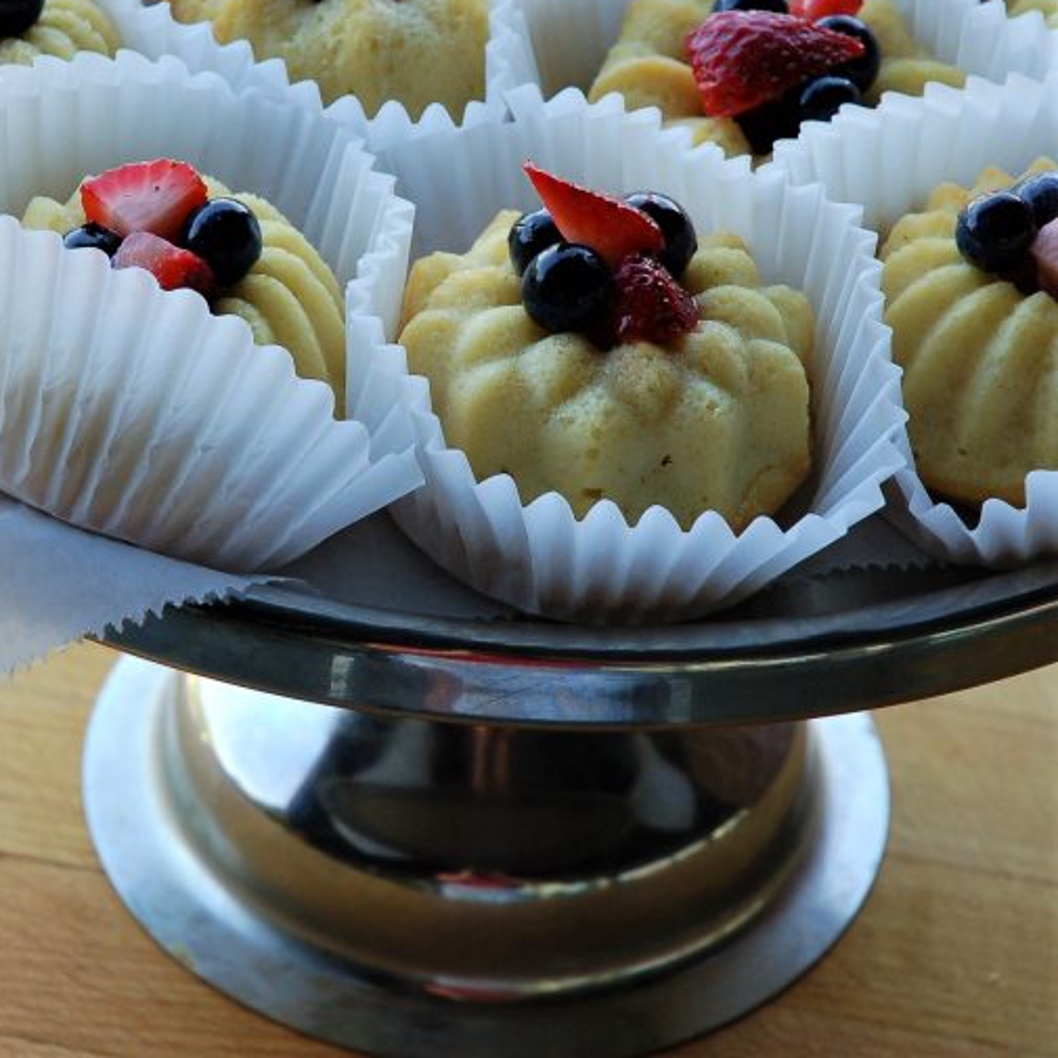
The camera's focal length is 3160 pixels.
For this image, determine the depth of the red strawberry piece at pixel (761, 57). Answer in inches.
About 18.7 inches.
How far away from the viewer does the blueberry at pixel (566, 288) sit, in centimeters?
42.0 centimeters from the camera.
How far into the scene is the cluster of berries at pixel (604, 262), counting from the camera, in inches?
Maybe 16.6 inches.
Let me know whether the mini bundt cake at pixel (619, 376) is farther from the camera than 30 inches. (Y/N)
N
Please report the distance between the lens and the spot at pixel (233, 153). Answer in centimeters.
It's roughly 47.4 centimeters from the lens.
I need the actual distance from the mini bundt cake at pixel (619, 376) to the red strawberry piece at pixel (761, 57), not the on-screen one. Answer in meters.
About 0.078 meters apart.
